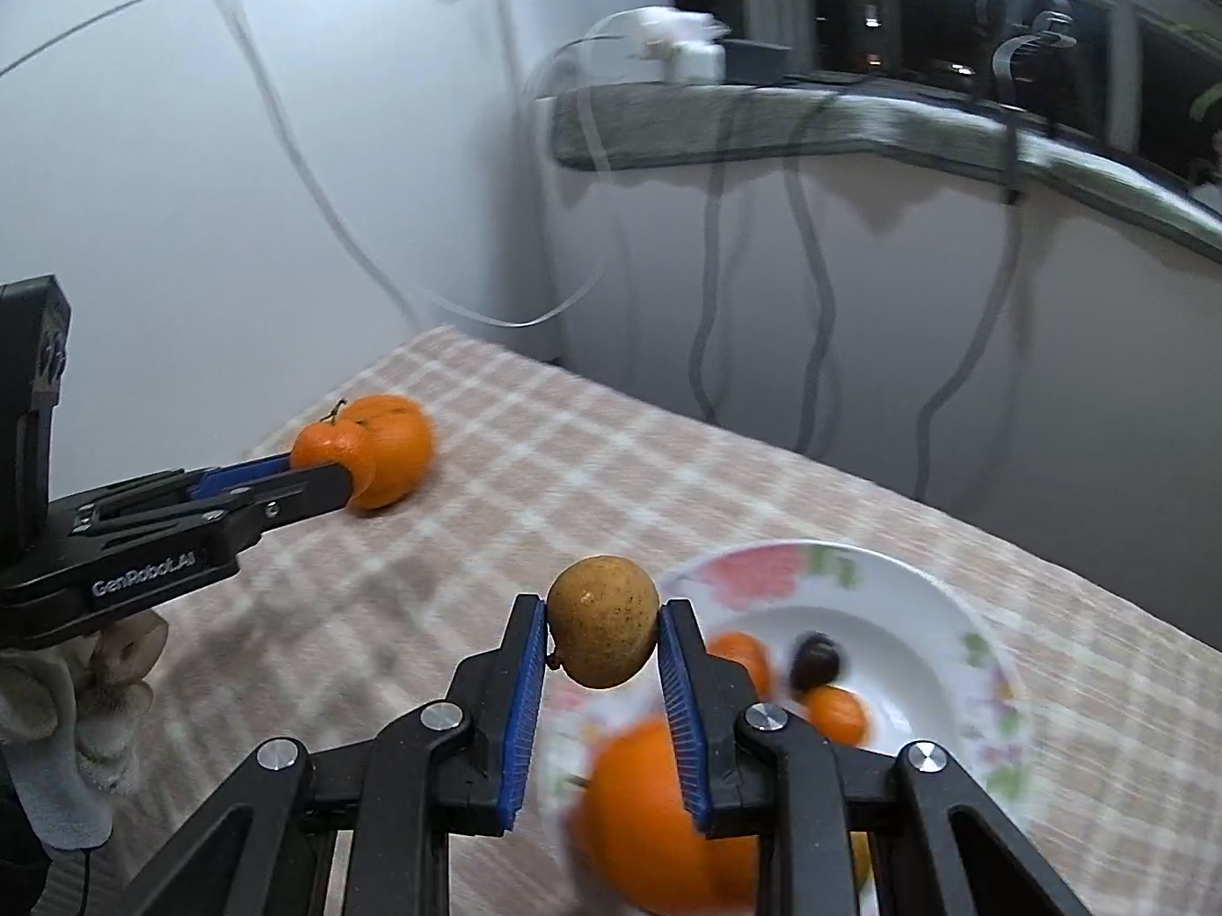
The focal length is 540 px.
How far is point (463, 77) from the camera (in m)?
0.399
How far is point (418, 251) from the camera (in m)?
0.456
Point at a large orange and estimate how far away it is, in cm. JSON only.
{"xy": [399, 427], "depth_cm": 29.6}
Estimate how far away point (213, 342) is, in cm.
33.3
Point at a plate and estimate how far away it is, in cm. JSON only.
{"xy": [922, 661], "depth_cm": 17.9}
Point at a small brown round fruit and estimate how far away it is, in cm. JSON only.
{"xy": [604, 606], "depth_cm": 11.1}
